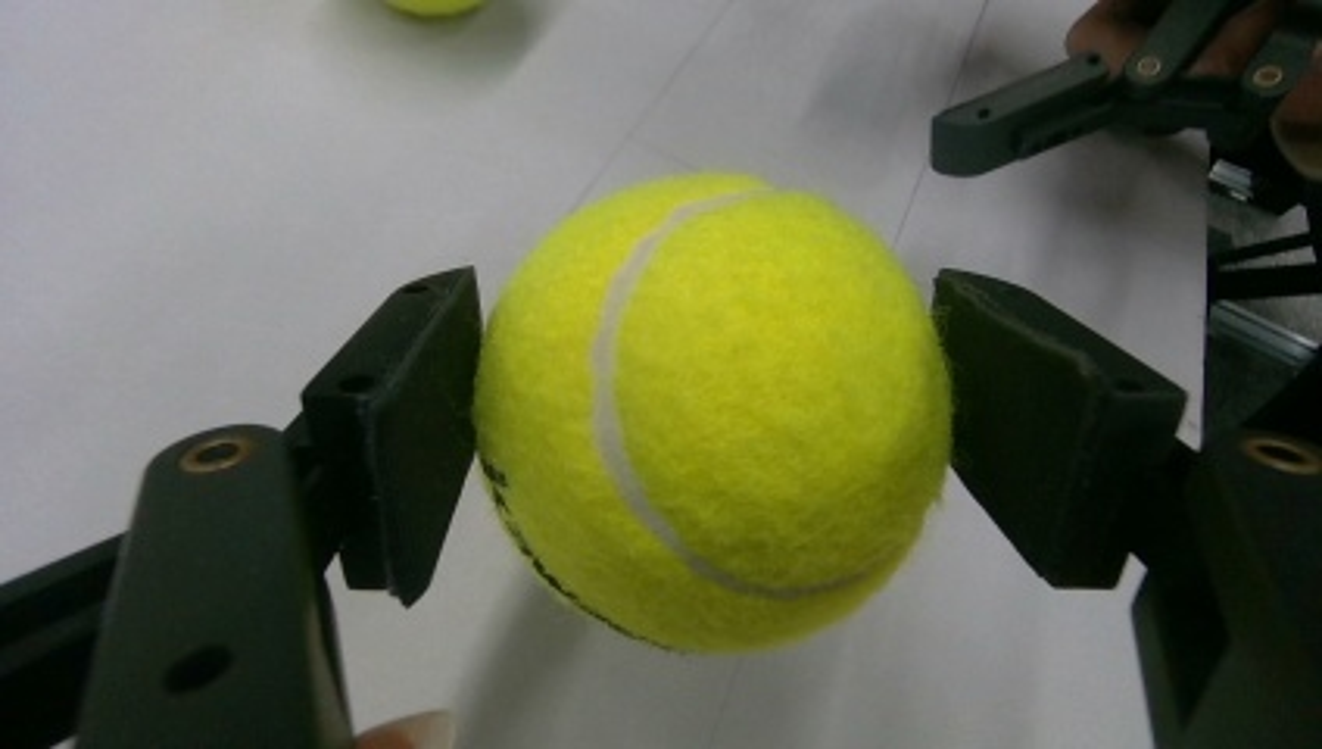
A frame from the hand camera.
Query: Looking at the tennis ball at (x=712, y=397), how wide is it? Give it in millimetres. Roughly is fine.
Result: 66 millimeters
Query: Where along the depth axis is the tennis ball at (x=712, y=397), counting from the camera? Give it in millimetres. Roughly is fine.
Result: 78 millimeters
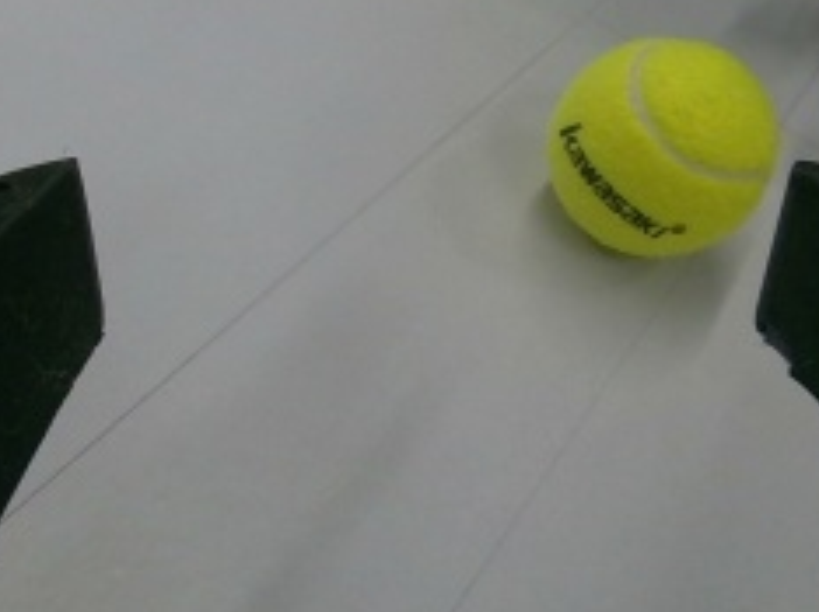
Query: Where along the depth axis is the tennis ball at (x=663, y=148), counting from the camera? Give it in millimetres. Roughly is fine.
Result: 204 millimeters
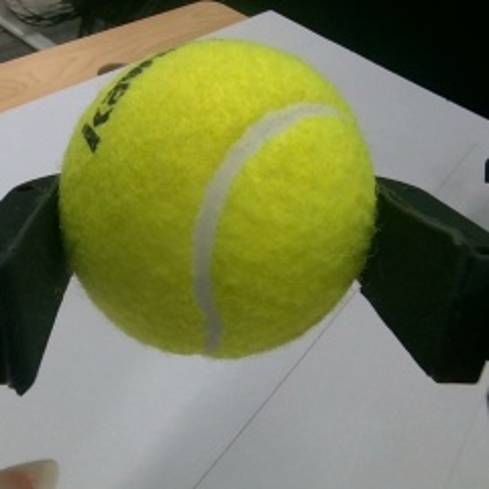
Query: Where along the depth axis is the yellow-green tennis ball at (x=216, y=182), counting from the camera? Give it in millimetres. Roughly is fine.
Result: 77 millimeters
